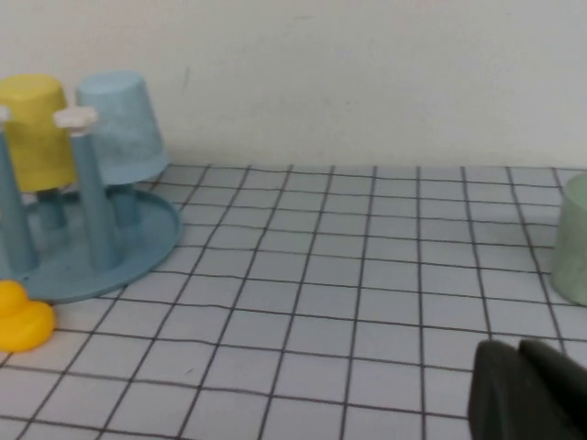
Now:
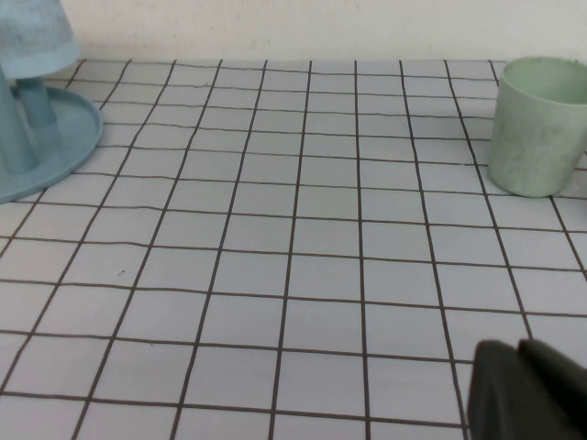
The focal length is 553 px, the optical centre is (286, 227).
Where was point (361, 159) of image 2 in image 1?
[423, 264]
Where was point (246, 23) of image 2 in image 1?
[314, 133]
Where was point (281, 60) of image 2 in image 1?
[347, 165]
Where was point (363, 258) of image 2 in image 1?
[424, 366]
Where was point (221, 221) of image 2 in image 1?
[285, 322]
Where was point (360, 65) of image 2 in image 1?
[423, 171]
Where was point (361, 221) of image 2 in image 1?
[423, 327]
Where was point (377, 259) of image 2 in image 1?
[438, 368]
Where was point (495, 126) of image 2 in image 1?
[559, 236]
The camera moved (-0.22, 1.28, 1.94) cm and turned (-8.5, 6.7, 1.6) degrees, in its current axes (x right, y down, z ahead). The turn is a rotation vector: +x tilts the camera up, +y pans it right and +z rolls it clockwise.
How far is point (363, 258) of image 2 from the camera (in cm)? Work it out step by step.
In image 1: (424, 366)
Lens distortion: small
With the camera's turn undone = (424, 366) rotated by (8.5, -6.7, -1.6) degrees = (357, 276)
Parallax in y = 276 - 258 = 18 px
Pixels from centre = 276 - 227 = 49 px
Depth = (focal length × move down - pixels from centre × move ahead) / parallax = (553 × 1.28 - 49 × 1.94) / 18 = (707.84 - 95.06) / 18 = 612.78 / 18 = 34.0 cm
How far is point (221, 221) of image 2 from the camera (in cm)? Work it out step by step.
In image 1: (285, 322)
Lens distortion: small
With the camera's turn undone = (285, 322) rotated by (8.5, -6.7, -1.6) degrees = (222, 240)
Parallax in y = 240 - 221 = 19 px
Pixels from centre = 240 - 227 = 13 px
Depth = (focal length × move down - pixels from centre × move ahead) / parallax = (553 × 1.28 - 13 × 1.94) / 19 = (707.84 - 25.22) / 19 = 682.62 / 19 = 35.9 cm
